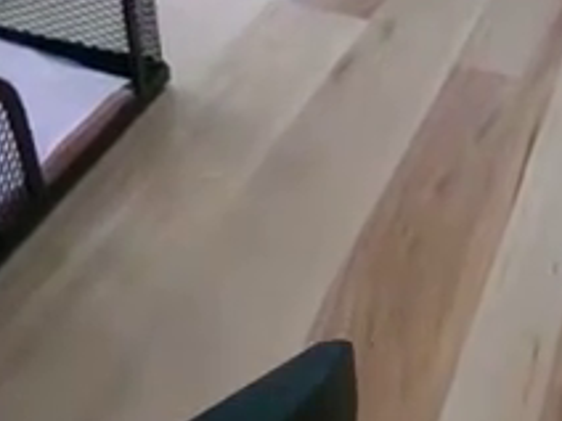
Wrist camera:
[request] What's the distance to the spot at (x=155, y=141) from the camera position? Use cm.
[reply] roughly 32.6cm
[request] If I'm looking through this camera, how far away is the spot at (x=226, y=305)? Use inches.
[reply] roughly 10.4in
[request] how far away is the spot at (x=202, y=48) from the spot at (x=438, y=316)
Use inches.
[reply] roughly 6.7in
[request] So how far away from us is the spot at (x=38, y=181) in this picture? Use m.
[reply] roughly 0.289m
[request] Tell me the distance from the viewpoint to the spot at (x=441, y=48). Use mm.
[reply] roughly 374mm
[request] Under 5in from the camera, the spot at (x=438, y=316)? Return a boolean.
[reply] false
